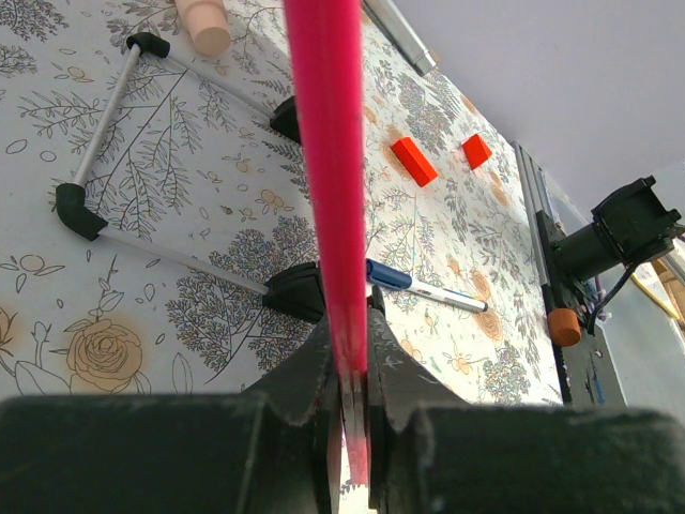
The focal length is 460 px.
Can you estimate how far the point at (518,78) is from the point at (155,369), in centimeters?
75.9 cm
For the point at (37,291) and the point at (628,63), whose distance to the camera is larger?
the point at (628,63)
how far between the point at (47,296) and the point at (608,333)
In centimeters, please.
64.9 cm
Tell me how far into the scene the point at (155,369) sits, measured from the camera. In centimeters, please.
18.8 cm
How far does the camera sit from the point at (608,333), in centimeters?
60.9 cm
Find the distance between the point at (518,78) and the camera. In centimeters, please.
75.5 cm
